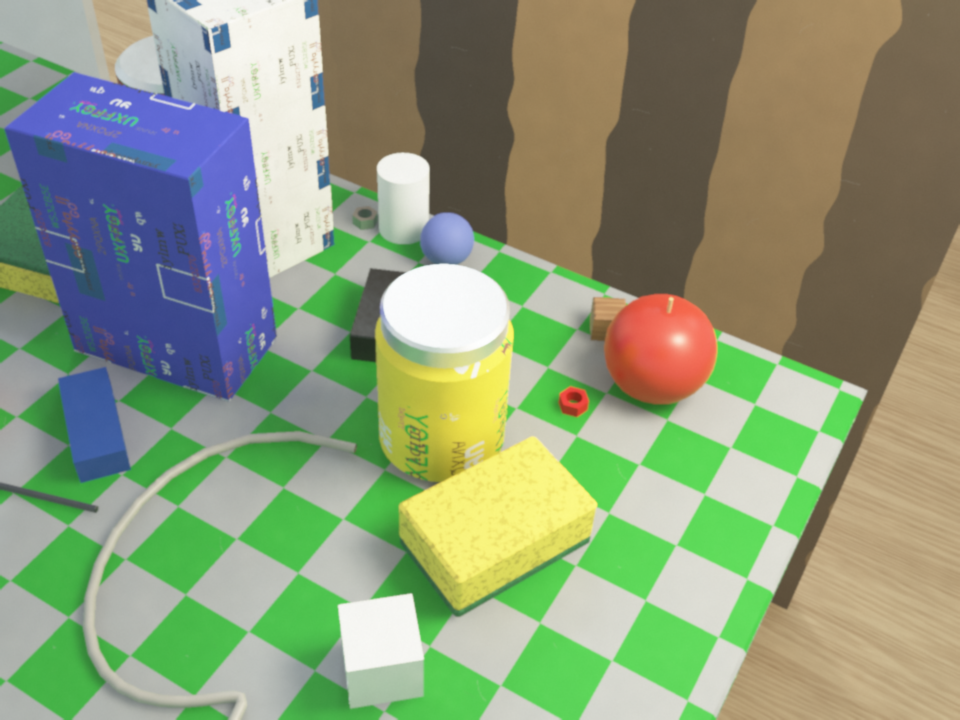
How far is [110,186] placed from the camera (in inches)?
22.63

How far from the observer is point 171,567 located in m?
0.585

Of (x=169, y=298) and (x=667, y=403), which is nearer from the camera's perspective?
(x=169, y=298)

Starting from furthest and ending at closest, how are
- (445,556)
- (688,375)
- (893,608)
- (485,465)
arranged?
1. (893,608)
2. (688,375)
3. (485,465)
4. (445,556)

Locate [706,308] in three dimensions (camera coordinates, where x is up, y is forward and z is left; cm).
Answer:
(5.6, 118.8, -24.5)

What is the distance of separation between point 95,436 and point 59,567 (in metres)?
0.078

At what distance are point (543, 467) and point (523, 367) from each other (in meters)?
0.115

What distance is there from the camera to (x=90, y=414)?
0.634 m

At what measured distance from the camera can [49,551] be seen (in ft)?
1.932

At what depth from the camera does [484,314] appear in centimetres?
57.3

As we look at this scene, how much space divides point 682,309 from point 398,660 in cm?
27.1

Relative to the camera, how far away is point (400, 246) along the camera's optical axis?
77.8 cm

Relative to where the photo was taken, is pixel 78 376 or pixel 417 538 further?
pixel 78 376

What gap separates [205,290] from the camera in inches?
23.78

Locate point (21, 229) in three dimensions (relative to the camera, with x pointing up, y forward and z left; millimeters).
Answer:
(87, 728, 304)

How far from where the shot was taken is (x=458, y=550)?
558 millimetres

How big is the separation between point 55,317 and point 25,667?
25.4cm
